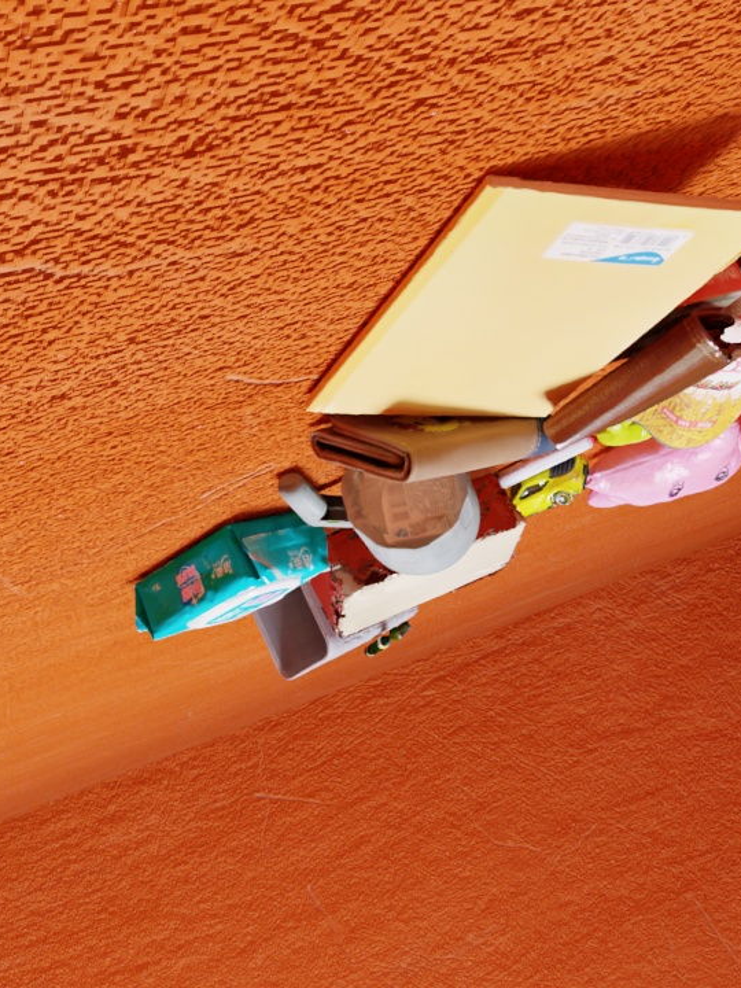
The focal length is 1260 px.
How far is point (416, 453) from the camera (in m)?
0.69
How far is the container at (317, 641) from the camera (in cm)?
111.6
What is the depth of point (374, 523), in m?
0.77
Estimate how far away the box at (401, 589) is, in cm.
100.6
